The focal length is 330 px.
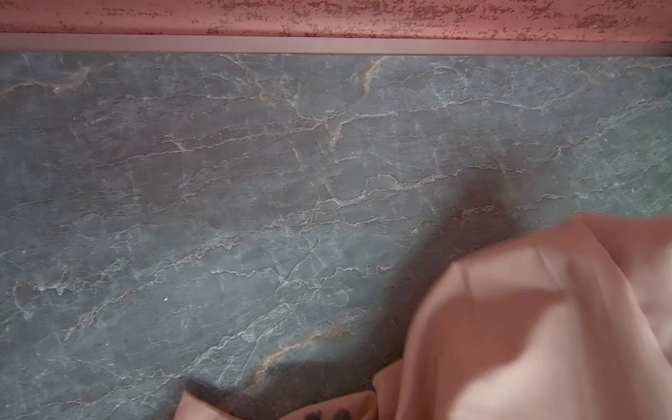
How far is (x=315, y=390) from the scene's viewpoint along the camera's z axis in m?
0.248

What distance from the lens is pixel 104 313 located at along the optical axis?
245mm

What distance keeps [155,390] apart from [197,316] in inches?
2.18

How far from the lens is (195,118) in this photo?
30.9 centimetres

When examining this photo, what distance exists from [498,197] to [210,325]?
279 mm

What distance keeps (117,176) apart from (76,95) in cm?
8.4

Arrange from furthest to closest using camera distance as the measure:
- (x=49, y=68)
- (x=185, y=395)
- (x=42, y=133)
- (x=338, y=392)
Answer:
(x=49, y=68)
(x=42, y=133)
(x=338, y=392)
(x=185, y=395)

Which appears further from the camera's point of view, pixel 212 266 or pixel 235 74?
pixel 235 74

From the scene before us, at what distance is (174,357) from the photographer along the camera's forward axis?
0.242m

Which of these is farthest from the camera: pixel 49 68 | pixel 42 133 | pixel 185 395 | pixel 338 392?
pixel 49 68

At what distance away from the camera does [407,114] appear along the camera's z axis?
0.342m

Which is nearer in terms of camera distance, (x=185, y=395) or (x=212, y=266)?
(x=185, y=395)

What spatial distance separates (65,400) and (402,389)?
236 millimetres

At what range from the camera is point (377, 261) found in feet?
0.949

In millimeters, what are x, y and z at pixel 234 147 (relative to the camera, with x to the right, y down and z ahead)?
(-92, -52, 305)

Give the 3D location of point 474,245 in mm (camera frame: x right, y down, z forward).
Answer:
(125, 31, 307)

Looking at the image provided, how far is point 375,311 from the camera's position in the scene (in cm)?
27.5

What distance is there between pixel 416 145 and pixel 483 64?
125mm

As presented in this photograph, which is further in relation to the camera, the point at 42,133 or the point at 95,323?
the point at 42,133

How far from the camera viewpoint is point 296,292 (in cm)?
27.1

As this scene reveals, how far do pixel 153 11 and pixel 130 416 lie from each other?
33.1cm

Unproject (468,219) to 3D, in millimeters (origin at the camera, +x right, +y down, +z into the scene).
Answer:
(121, 10, 315)

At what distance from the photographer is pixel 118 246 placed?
262mm
